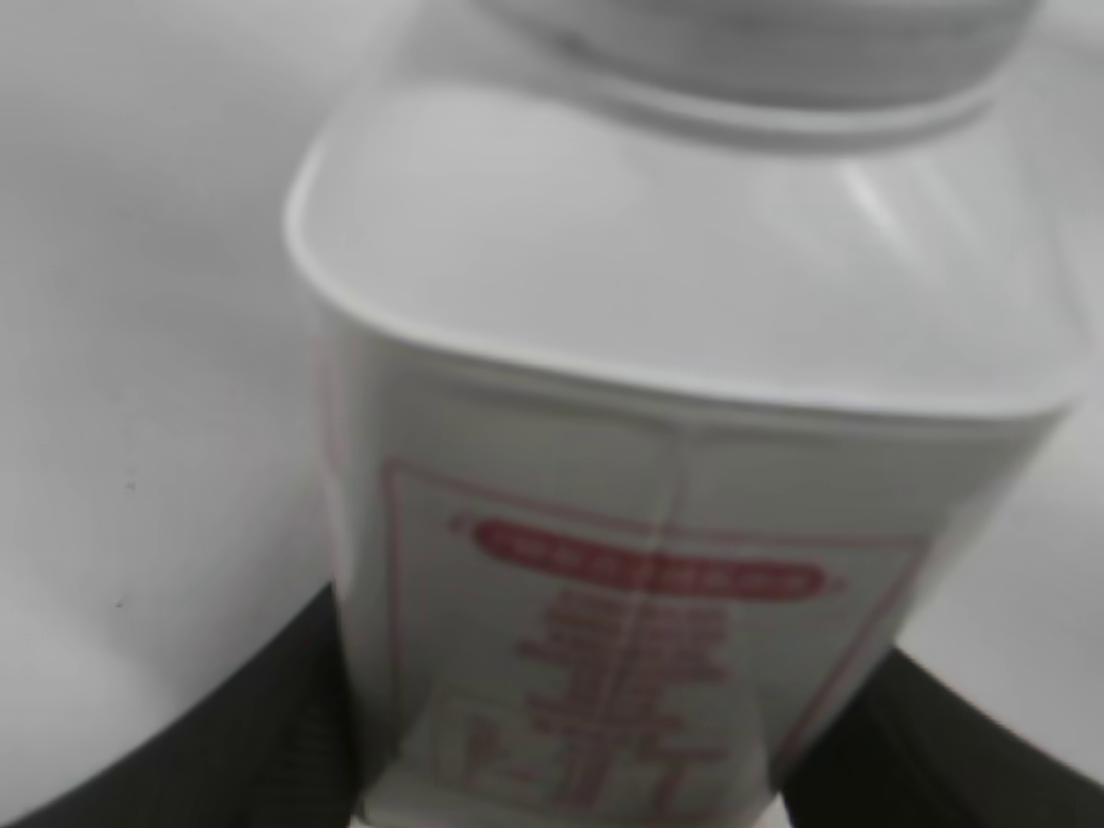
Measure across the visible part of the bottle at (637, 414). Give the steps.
True size: about 15.2 cm
Endpoints: (323, 414), (1061, 414)
Size in pixels = 1061 - 323 = 738 px
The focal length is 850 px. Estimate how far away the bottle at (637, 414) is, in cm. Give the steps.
Depth = focal length * true size / size in pixels = 850 * 15.2 / 738 = 17.5 cm
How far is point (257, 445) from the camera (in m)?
0.146
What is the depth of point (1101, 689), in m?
0.139
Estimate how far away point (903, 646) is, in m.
0.139
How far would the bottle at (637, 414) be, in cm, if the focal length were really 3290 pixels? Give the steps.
Depth = focal length * true size / size in pixels = 3290 * 15.2 / 738 = 67.8 cm
